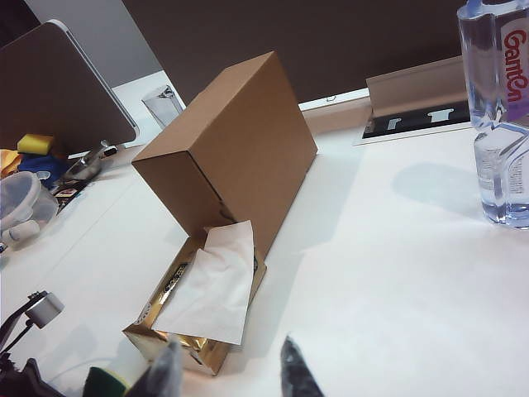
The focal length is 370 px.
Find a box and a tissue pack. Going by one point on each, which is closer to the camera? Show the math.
Box: at (232, 158), depth ≈ 42.0 cm
Tissue pack: at (199, 307), depth ≈ 36.7 cm
Comparison: 36.7 < 42.0
Answer: tissue pack
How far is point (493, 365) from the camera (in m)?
0.277
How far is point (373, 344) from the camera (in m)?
0.327
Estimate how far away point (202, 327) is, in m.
0.353
